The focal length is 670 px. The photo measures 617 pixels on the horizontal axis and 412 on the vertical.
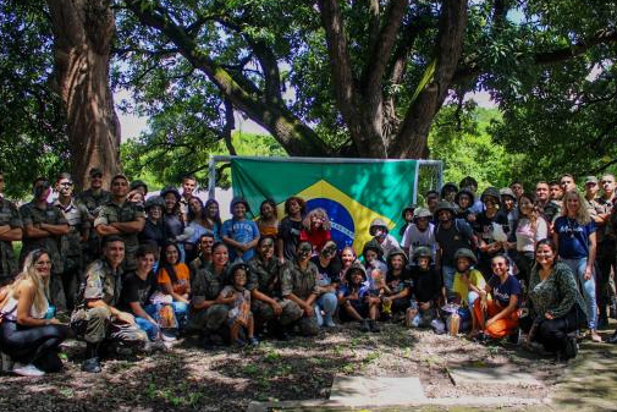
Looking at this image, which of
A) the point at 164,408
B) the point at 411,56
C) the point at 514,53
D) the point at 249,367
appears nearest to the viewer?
the point at 164,408

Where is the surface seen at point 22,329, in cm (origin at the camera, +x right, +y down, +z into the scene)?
(-242, 105, 577)

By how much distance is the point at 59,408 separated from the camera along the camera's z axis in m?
5.02

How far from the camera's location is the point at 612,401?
5.13m

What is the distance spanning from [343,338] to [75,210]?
322 centimetres

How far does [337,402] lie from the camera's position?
5167 millimetres

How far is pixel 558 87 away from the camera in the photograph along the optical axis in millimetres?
15744

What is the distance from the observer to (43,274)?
19.1 feet

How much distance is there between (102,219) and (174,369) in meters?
1.89

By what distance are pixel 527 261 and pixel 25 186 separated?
9140 mm

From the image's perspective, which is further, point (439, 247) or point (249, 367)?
point (439, 247)

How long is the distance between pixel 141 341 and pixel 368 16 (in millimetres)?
7542

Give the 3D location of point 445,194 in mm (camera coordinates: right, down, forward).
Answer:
(1799, -145, 8838)

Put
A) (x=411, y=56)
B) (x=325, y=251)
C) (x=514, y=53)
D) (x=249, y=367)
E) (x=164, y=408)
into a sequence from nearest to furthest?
(x=164, y=408) → (x=249, y=367) → (x=325, y=251) → (x=514, y=53) → (x=411, y=56)

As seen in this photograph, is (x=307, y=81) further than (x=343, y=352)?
Yes

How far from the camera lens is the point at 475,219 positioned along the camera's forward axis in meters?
8.18

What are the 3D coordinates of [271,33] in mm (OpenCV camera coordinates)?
(-648, -3047, 11869)

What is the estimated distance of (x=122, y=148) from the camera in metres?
19.2

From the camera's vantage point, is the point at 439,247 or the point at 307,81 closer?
the point at 439,247

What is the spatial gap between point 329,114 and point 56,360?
974 cm

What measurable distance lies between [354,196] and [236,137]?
21.0m

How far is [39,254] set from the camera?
5.75m

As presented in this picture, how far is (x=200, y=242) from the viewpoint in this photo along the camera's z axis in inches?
297
